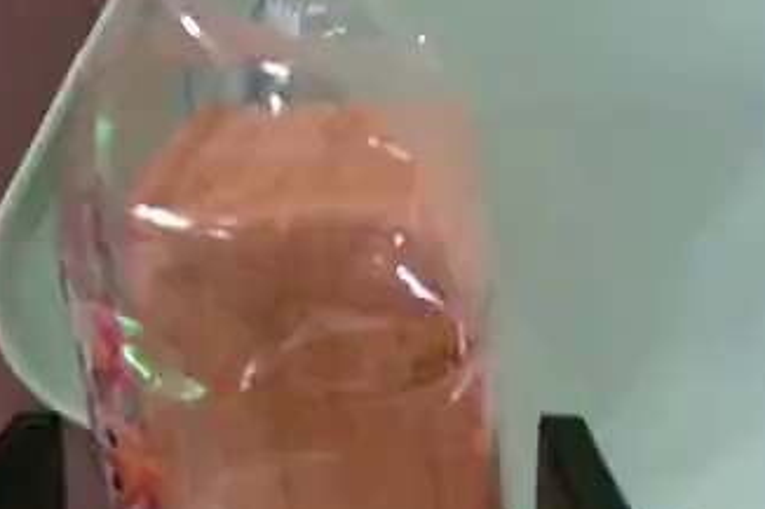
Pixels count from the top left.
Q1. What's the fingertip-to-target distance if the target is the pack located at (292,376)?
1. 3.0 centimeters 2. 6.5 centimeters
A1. 1

